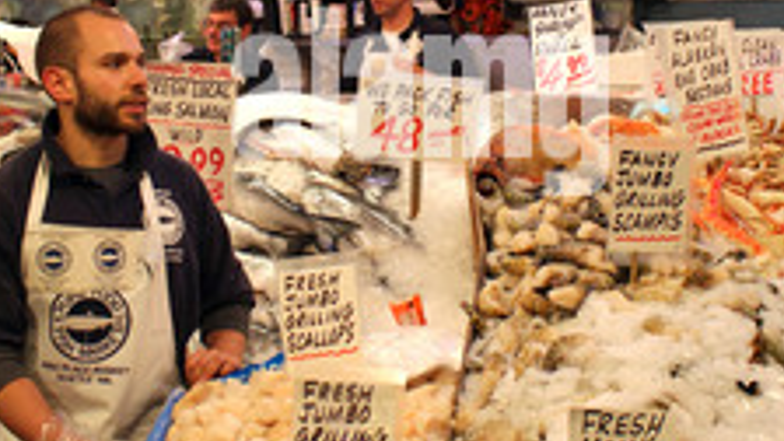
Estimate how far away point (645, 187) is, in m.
2.627
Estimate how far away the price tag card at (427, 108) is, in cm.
332.4
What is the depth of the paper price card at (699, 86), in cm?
325.0
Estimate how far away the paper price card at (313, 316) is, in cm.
218.6
